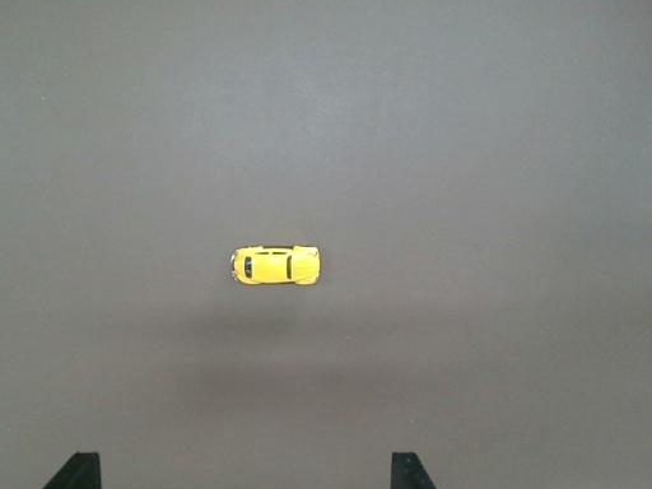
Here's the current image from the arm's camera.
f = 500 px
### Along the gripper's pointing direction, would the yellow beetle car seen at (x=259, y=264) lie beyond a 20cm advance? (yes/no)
Yes

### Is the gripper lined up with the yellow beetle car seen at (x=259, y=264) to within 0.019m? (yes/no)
No

